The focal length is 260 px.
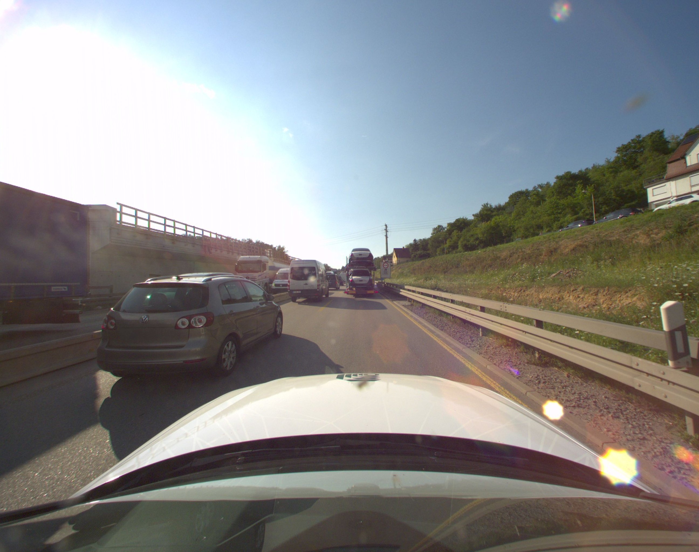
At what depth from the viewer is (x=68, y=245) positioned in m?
8.03

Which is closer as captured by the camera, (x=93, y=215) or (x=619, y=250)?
(x=93, y=215)

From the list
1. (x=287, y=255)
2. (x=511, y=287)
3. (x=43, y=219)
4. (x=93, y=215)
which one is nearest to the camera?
(x=43, y=219)

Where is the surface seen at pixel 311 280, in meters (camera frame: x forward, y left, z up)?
(15.29, 2.51, -0.35)

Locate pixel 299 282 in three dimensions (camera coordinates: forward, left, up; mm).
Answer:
(15244, 3199, -463)

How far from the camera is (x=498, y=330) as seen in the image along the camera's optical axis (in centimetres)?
502

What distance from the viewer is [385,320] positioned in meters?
9.01

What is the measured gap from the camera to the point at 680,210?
2267 centimetres

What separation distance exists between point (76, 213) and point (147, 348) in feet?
27.4

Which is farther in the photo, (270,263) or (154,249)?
(270,263)

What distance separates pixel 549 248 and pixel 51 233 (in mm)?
38022

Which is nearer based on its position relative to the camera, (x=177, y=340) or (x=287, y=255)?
(x=177, y=340)

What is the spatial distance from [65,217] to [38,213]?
0.69 metres

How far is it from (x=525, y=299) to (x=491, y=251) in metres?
33.3

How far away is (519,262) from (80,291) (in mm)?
38467

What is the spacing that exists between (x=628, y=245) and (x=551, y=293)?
1684 centimetres

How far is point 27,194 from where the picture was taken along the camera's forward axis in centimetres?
694

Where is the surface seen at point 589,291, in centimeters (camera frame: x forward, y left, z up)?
(995, -892, -63)

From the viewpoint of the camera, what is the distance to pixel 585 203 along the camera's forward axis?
186ft

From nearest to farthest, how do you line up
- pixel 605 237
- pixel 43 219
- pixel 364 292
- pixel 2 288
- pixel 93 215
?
pixel 2 288 → pixel 43 219 → pixel 93 215 → pixel 364 292 → pixel 605 237

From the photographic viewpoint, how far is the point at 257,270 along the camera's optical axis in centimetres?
2442

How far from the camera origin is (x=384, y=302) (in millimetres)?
15147

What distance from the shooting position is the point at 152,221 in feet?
65.7
